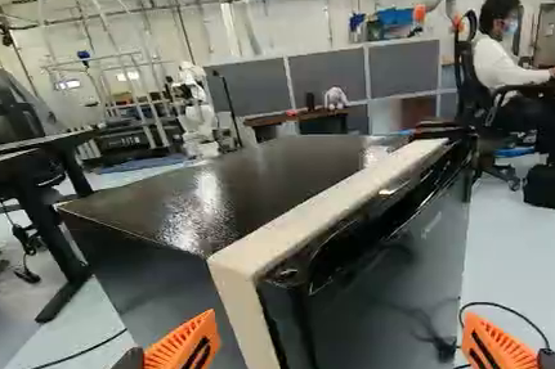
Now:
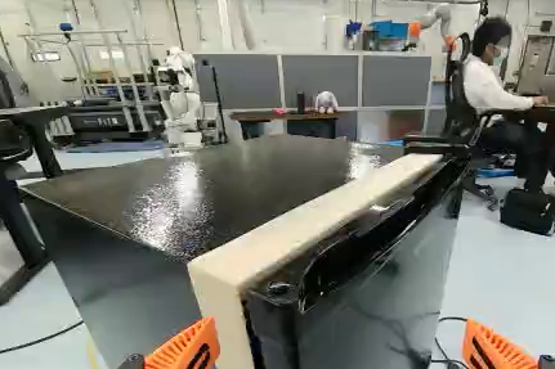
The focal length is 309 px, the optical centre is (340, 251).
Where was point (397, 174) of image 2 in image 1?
[402, 160]
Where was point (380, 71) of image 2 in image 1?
[387, 61]
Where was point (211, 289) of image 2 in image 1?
[228, 282]
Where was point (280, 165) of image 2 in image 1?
[288, 164]
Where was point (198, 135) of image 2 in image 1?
[215, 145]
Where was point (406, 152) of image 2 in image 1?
[411, 139]
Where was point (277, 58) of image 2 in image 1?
[283, 60]
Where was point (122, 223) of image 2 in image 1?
[150, 230]
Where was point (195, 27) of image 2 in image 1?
[203, 40]
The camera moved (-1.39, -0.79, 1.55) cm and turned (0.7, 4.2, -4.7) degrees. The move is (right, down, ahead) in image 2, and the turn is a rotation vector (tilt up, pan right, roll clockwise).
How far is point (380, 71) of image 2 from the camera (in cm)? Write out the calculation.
Match in image 1: (387, 61)
Lens distortion: small
Without the rotation = (387, 61) rotated by (-0.7, -4.2, 4.7) degrees = (379, 72)
Parallax in x = 379 − 380 = -1 px, too small to triangulate
Depth by eye ≈ 342.0 cm
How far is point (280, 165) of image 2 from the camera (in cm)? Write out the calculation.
Match in image 1: (288, 164)
Lens distortion: small
Without the rotation = (288, 164) rotated by (-0.7, -4.2, 4.7) degrees = (272, 162)
Parallax in x = 272 − 280 = -8 px, too small to triangulate
Depth by eye ≈ 42.9 cm
